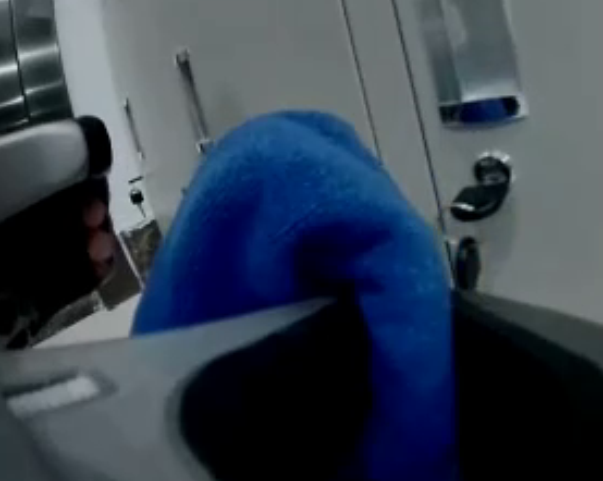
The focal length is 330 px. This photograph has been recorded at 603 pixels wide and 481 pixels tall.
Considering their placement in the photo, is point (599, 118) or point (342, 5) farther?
point (342, 5)

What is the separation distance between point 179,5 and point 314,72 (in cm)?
20.6

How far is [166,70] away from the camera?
35.9 cm

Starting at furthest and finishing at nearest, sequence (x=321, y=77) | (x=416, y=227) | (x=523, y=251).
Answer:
(x=321, y=77), (x=523, y=251), (x=416, y=227)

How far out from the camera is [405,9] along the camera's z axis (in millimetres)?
122

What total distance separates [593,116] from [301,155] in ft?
0.37

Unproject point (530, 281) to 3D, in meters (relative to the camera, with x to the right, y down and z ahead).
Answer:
(0.116, 0.029, 0.151)

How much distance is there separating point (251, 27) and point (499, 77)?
18.4 centimetres

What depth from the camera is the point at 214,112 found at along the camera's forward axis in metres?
0.31

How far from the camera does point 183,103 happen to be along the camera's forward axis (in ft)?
1.16

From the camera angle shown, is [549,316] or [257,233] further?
[257,233]

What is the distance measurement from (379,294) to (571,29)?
0.12 m

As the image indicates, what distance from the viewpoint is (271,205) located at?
0.09 metres

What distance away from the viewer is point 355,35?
0.15 meters

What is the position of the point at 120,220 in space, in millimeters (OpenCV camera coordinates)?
(-347, -21, 650)

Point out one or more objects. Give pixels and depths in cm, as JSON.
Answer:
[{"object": "lock", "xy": [480, 188], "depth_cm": 13.3}, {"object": "handle", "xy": [460, 7], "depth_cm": 10.3}]

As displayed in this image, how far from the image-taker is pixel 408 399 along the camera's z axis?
0.299ft

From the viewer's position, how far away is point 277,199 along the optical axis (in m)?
0.09
